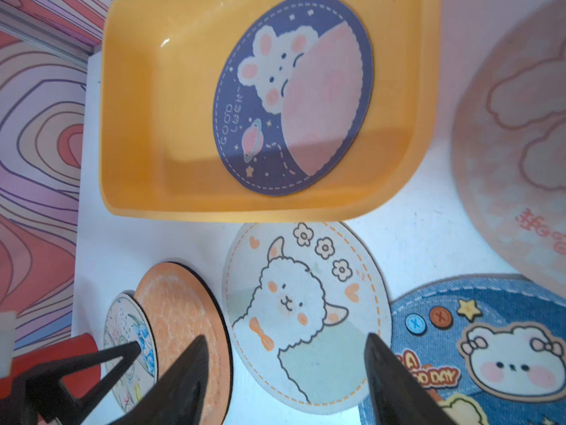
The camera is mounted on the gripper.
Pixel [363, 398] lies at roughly 190 mm from the camera.
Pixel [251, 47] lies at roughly 256 mm from the camera.
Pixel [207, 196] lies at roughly 292 mm from the camera.
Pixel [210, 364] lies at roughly 280 mm from the camera.
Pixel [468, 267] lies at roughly 157 mm from the camera.
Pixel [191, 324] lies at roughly 300 mm from the camera.
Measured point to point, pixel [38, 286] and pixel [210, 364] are 498 mm apart.
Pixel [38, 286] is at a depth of 522 mm.
